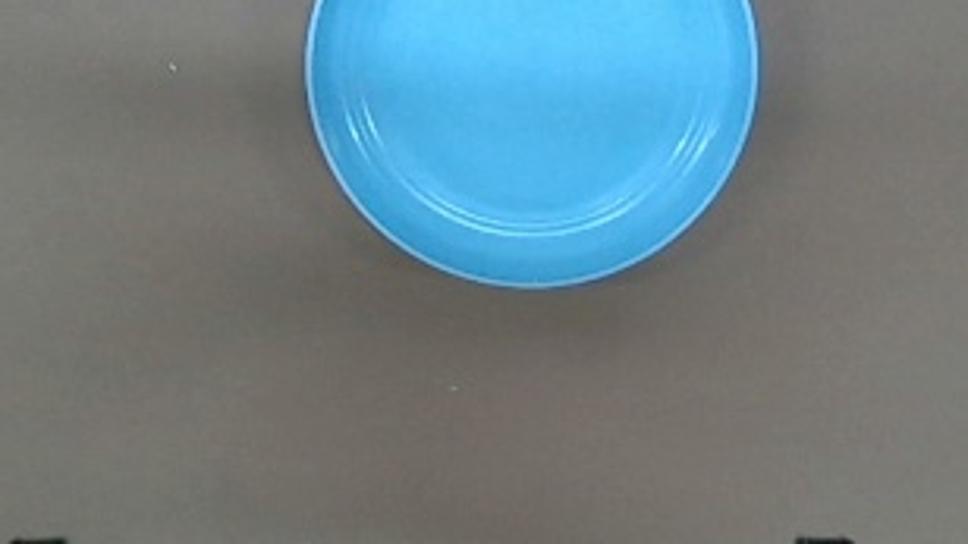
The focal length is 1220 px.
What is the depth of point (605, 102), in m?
0.556
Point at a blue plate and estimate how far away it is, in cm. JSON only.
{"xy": [535, 67], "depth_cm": 55.3}
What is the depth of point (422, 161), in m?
0.558
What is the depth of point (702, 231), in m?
0.578
